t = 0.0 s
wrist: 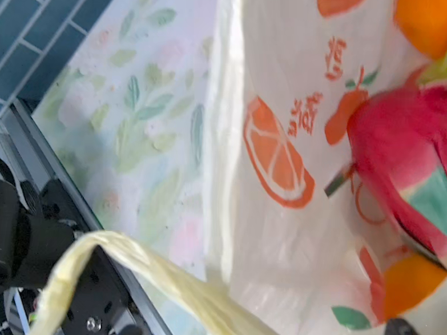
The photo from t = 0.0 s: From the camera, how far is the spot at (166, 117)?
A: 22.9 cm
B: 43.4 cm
B

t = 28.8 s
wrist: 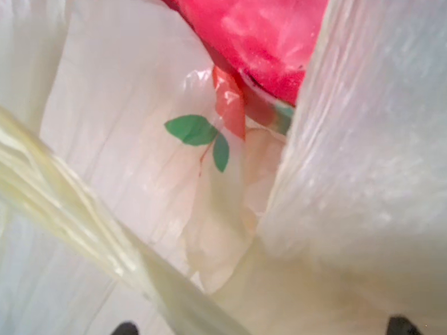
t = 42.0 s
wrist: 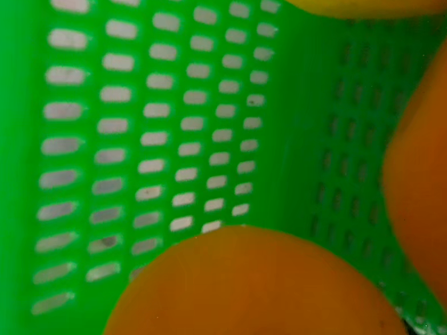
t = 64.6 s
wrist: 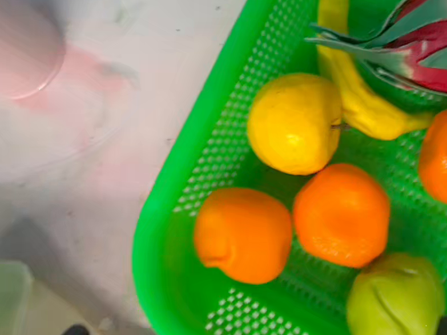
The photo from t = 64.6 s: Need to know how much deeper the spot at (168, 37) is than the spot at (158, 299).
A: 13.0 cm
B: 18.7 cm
A

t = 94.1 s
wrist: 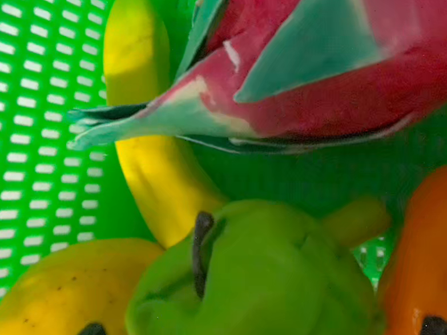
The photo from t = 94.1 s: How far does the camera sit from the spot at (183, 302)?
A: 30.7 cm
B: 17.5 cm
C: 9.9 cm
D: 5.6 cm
C

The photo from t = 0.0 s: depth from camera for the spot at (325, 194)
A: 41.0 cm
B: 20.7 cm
B

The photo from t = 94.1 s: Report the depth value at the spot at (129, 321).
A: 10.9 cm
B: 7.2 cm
A

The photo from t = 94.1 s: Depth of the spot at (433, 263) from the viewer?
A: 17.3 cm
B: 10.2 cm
B

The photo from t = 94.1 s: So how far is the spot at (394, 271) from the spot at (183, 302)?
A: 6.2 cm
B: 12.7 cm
A

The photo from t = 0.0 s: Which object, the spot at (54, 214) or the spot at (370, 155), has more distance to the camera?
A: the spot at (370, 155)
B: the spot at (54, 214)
B

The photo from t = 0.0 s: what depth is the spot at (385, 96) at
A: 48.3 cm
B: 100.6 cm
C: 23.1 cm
C

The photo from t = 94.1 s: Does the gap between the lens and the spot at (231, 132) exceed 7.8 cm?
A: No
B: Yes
B

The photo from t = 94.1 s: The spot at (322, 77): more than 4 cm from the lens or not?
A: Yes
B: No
A

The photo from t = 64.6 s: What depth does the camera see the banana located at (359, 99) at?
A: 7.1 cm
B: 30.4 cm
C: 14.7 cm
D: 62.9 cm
B

